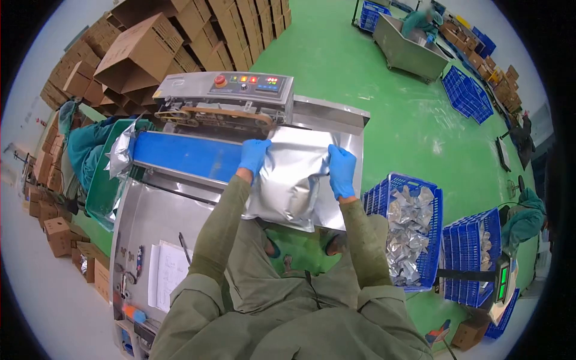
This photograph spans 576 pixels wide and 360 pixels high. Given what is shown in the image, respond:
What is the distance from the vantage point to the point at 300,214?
48.1cm

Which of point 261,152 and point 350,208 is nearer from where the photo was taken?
point 350,208

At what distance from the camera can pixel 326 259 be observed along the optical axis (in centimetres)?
104.1

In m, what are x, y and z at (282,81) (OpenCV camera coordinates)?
(0.014, -0.331, 0.507)

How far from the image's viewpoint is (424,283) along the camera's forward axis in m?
0.672

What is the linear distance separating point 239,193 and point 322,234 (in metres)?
0.767

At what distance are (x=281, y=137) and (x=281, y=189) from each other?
0.552ft

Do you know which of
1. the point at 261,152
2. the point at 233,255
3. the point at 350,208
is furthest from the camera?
the point at 233,255

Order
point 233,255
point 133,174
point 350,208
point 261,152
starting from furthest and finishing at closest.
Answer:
point 133,174
point 233,255
point 261,152
point 350,208

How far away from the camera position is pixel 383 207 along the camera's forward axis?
0.819 meters

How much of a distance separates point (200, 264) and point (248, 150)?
1.001ft

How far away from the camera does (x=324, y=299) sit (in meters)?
0.518

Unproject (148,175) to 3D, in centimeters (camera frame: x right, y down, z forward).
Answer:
(-64.3, -6.2, 75.5)

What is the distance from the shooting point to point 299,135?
1.685ft

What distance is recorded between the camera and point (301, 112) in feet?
2.811

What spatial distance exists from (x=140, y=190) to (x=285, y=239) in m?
0.829

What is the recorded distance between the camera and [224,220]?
0.391 m

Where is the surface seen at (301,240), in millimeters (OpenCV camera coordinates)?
(141, 308, 1036)

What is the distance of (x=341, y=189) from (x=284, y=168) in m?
0.150

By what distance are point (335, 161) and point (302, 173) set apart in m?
0.086

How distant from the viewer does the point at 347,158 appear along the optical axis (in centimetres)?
44.2

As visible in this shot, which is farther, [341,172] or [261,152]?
[261,152]
